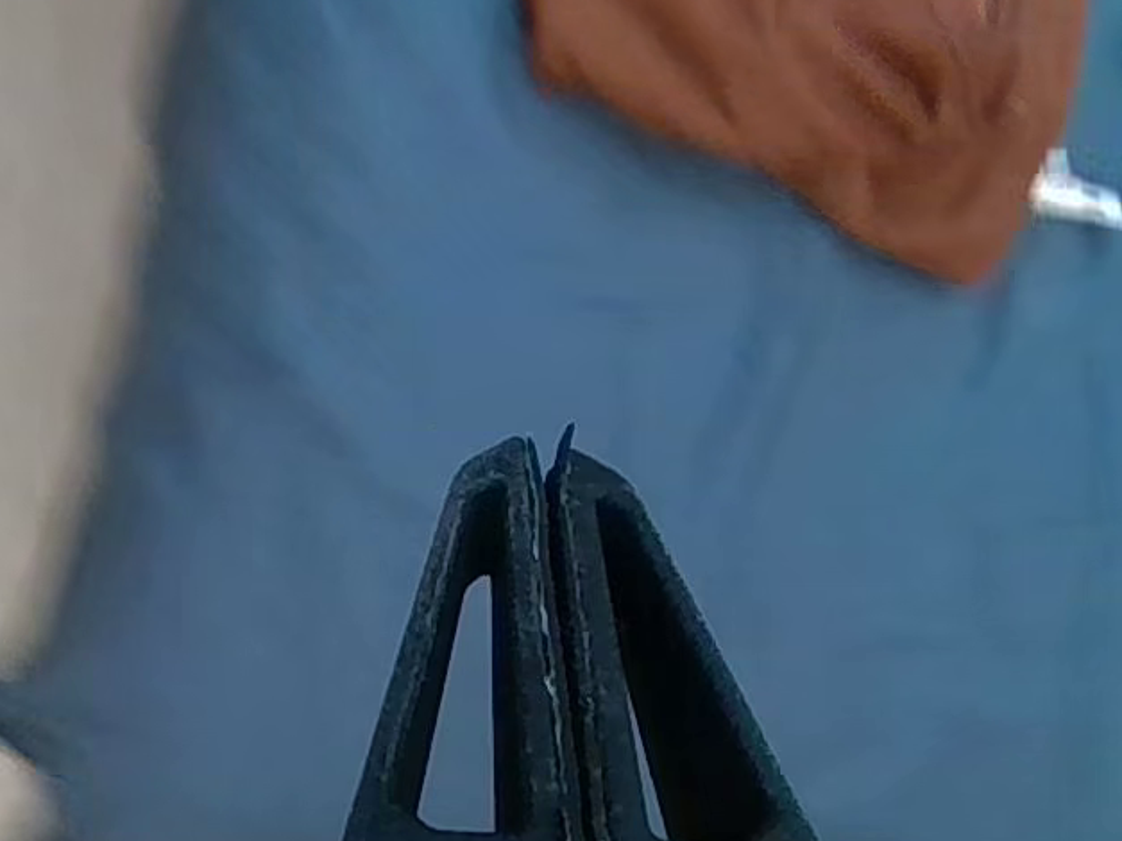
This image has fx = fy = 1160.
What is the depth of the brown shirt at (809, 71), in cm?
52.7
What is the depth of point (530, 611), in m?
0.100
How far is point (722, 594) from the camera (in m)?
0.503
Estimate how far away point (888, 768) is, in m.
0.525
